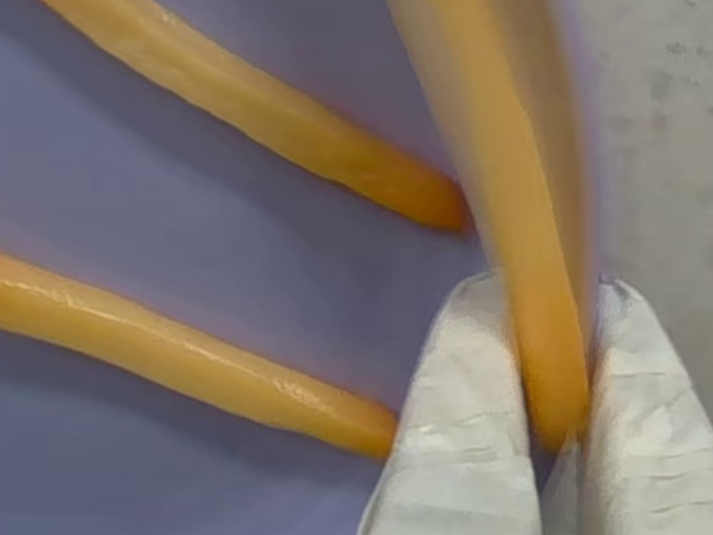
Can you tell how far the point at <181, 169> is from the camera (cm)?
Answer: approx. 14.7 cm
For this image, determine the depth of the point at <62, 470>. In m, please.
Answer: approx. 0.180 m
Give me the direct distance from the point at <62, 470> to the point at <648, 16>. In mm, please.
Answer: approx. 144 mm
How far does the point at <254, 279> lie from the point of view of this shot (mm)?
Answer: approx. 152 mm
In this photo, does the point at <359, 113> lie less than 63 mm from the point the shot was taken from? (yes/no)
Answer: no
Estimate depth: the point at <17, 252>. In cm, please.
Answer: approx. 15.8 cm
